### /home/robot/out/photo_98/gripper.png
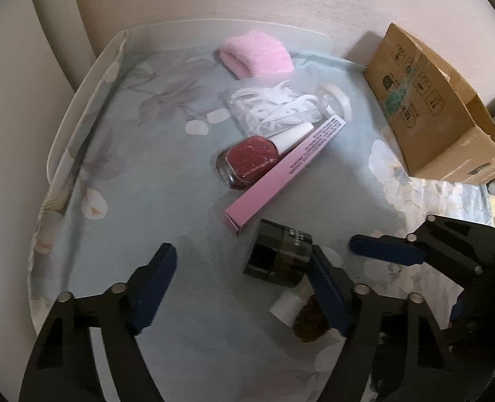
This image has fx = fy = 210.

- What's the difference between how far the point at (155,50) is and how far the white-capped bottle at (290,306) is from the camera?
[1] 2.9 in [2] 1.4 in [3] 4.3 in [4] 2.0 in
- [1] 2.9 in
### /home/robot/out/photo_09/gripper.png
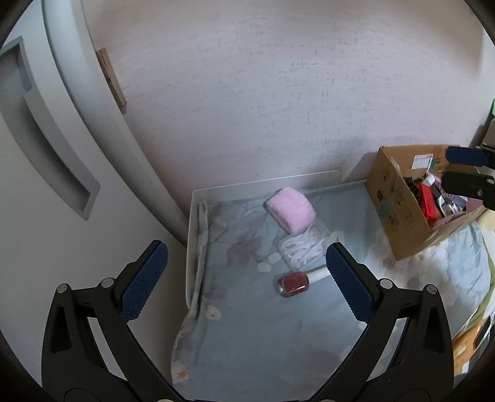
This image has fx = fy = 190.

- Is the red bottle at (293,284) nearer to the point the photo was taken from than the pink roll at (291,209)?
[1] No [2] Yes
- [2] Yes
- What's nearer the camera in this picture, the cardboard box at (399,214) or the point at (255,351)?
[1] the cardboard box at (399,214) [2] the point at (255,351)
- [2] the point at (255,351)
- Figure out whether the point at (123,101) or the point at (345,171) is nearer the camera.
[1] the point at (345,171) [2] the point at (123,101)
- [2] the point at (123,101)
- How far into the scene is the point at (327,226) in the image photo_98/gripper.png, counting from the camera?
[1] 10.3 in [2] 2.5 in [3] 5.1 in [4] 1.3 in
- [3] 5.1 in
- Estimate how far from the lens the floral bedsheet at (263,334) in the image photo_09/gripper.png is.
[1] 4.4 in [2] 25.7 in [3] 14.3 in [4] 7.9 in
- [4] 7.9 in
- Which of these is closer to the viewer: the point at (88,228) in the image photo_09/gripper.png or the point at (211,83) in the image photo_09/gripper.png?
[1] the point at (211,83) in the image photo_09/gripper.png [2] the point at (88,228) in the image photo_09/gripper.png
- [2] the point at (88,228) in the image photo_09/gripper.png
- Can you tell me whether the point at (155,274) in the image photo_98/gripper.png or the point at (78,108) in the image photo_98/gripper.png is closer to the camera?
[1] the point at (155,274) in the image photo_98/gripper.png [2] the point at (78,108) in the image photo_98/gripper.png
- [1] the point at (155,274) in the image photo_98/gripper.png
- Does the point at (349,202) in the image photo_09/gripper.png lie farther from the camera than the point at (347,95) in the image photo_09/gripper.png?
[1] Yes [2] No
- [1] Yes
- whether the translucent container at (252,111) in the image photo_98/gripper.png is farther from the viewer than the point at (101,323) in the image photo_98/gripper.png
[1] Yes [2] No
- [1] Yes
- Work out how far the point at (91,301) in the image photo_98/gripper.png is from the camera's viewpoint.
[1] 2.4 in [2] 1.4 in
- [1] 2.4 in
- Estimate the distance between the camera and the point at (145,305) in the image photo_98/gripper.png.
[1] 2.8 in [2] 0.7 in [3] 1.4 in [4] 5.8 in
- [1] 2.8 in
